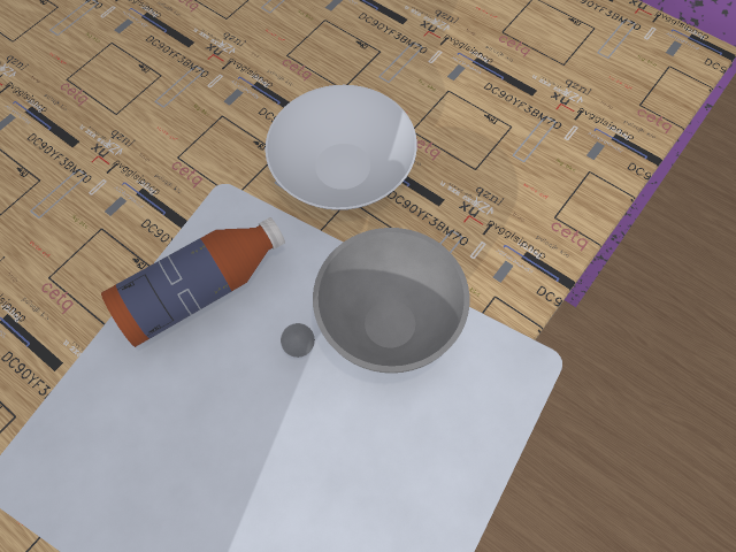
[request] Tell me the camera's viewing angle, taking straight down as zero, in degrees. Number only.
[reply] 25
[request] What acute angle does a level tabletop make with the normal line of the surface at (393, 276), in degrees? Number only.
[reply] 37
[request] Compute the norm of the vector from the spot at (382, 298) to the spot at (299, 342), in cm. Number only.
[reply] 10
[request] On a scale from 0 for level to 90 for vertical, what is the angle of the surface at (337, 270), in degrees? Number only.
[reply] 68
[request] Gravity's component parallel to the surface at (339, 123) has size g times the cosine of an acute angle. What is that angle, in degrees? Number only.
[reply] 56
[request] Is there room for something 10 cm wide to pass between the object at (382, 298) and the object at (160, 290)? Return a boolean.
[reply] False
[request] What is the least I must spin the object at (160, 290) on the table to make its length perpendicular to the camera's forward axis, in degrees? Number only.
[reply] 33
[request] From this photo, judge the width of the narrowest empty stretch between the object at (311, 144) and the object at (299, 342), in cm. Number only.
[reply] 12
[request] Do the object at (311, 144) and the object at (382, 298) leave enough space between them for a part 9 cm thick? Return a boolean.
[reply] False
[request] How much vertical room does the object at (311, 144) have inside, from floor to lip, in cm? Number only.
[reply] 4
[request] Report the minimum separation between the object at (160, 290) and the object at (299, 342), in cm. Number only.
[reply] 6
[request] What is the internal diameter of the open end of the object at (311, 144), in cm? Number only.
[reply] 15
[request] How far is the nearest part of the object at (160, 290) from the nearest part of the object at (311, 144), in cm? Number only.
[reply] 3
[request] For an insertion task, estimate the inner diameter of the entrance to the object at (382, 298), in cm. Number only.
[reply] 13
